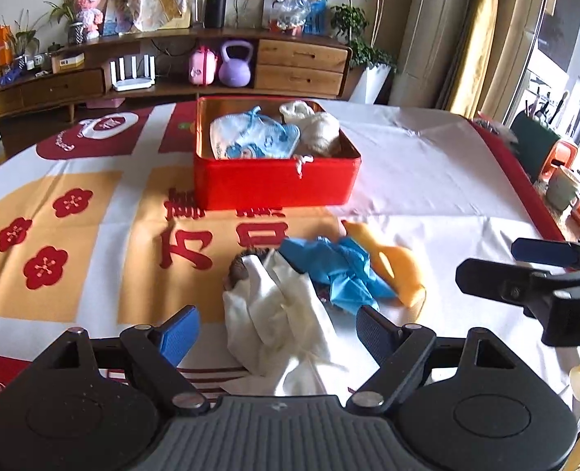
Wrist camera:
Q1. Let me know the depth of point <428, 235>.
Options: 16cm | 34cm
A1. 34cm

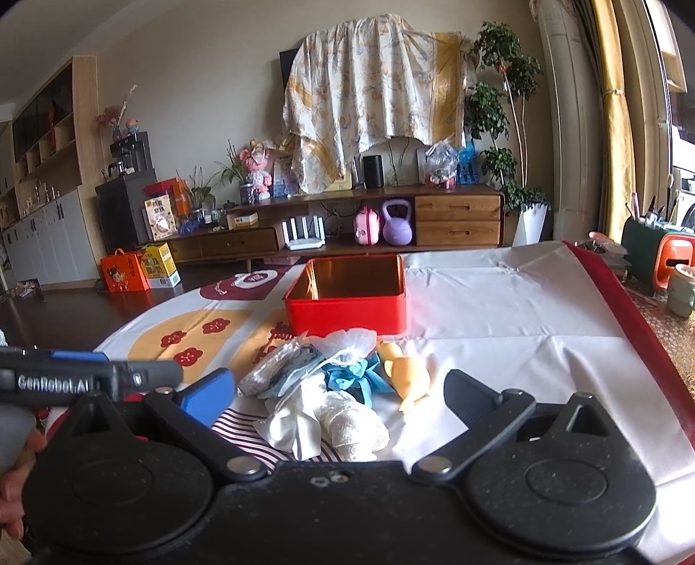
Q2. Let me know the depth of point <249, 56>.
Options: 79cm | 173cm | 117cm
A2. 173cm

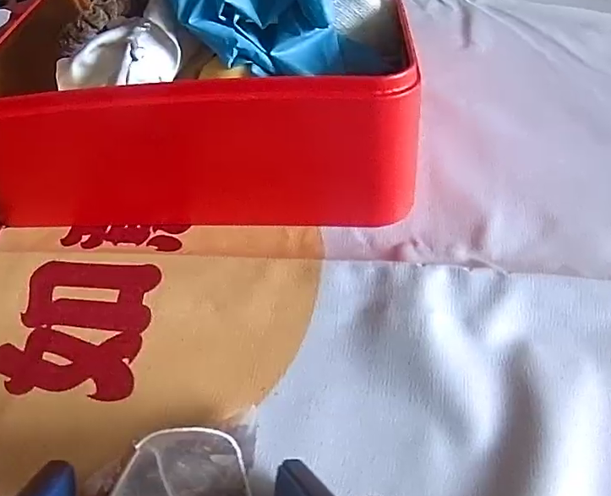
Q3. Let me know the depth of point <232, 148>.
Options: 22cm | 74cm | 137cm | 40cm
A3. 22cm

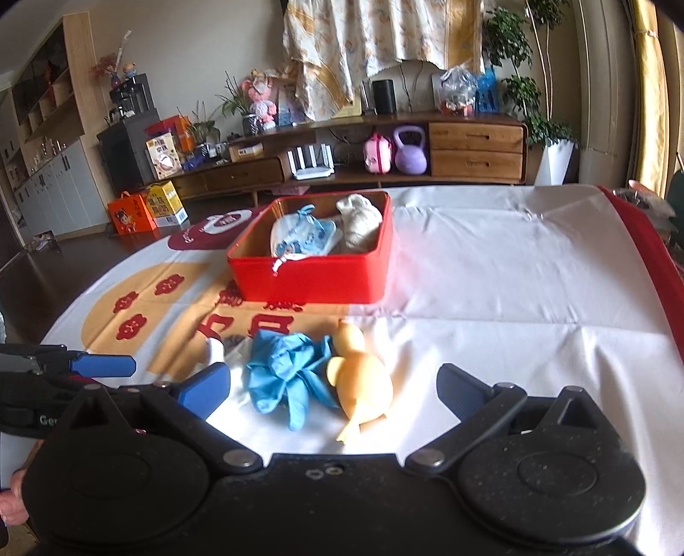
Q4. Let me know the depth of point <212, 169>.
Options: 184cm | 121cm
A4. 184cm

